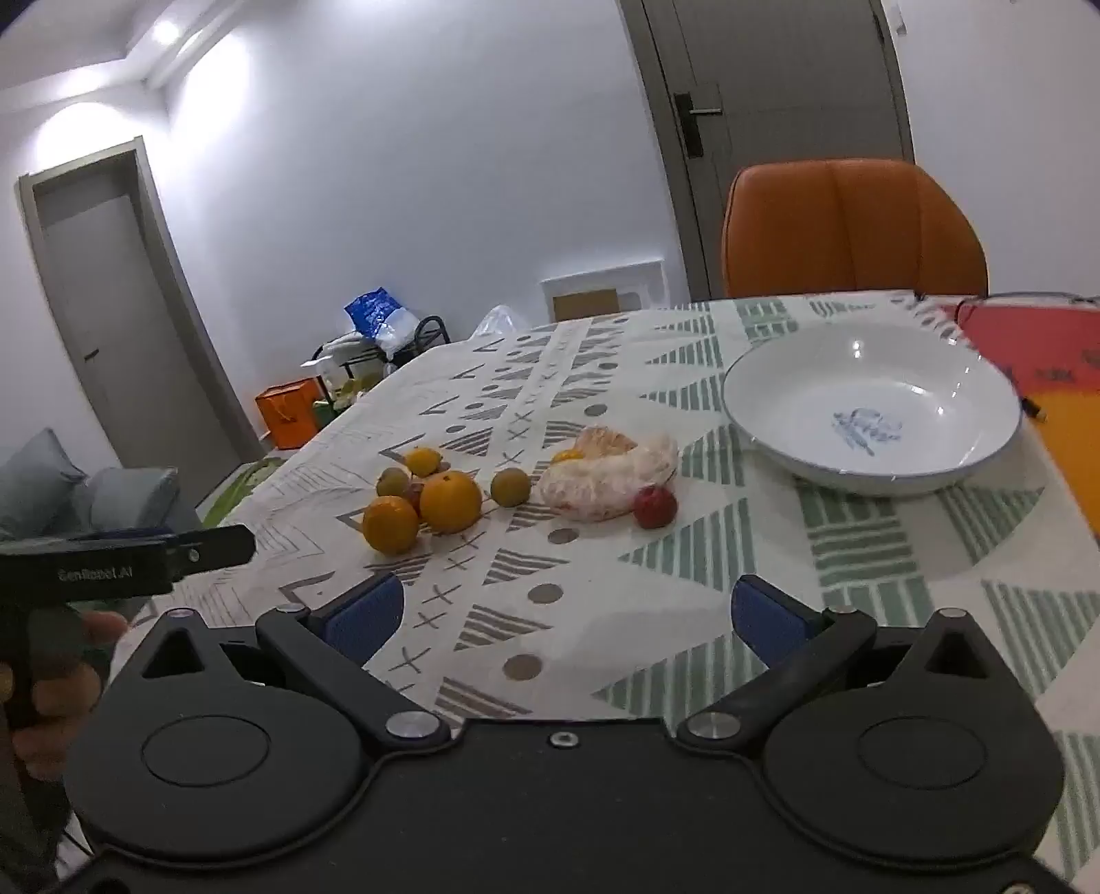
the red fruit at (654, 504) width, estimated ... 0.025 meters
deeper object, the small yellow fruit at (421, 461) vs the red fruit at (654, 504) ... The small yellow fruit
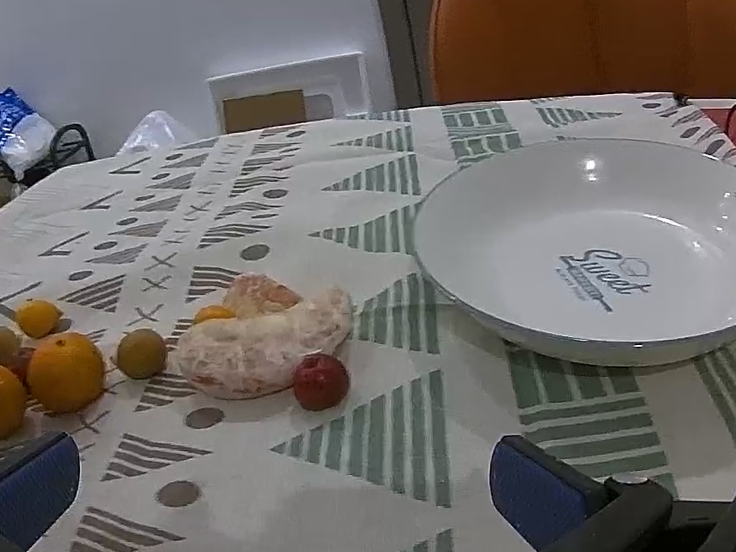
deeper object, the red fruit at (322, 378) vs the white plate ... The white plate
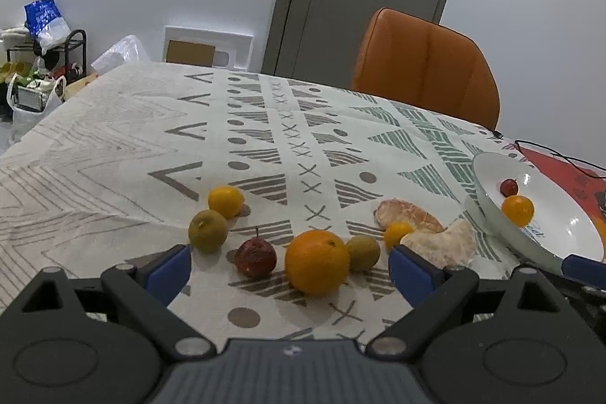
deeper object, the plate vs the small yellow fruit at (225, 201) ... The plate
